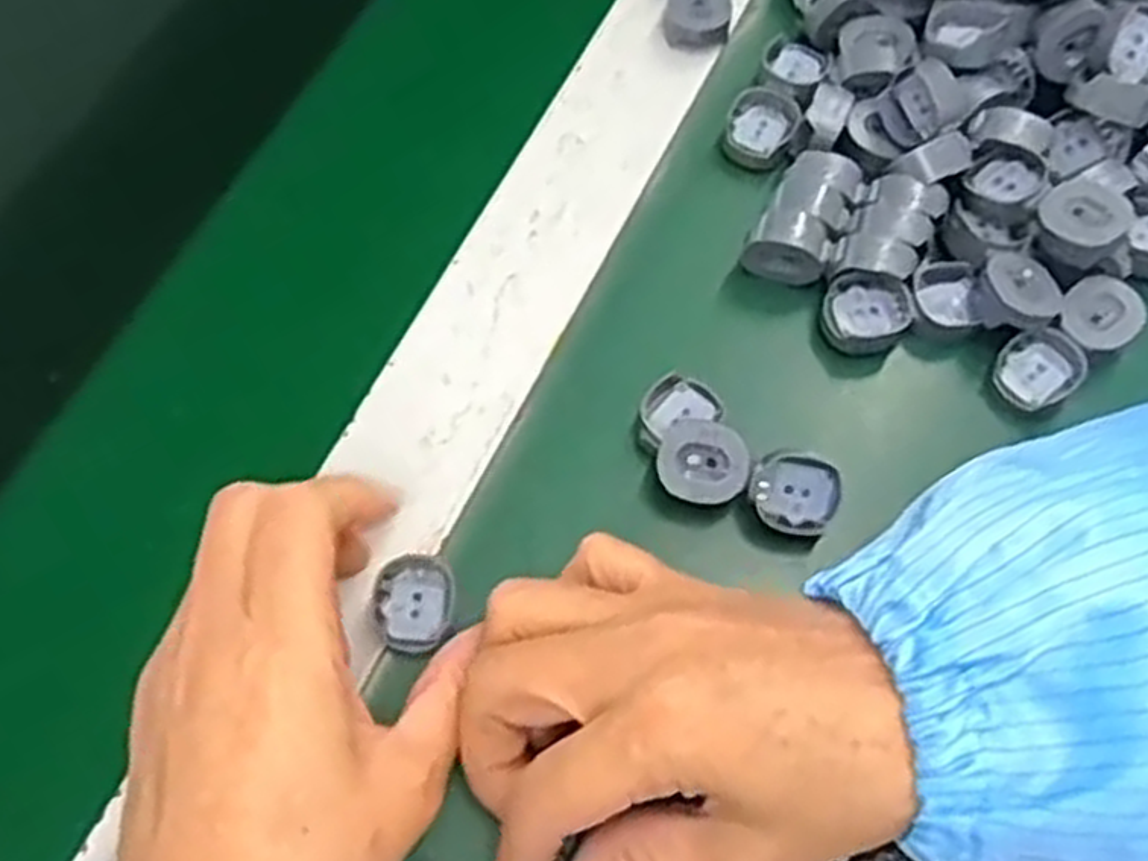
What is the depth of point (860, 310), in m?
0.379
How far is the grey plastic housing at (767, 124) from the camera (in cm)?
42.7
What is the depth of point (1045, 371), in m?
0.377
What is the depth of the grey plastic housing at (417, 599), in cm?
34.7
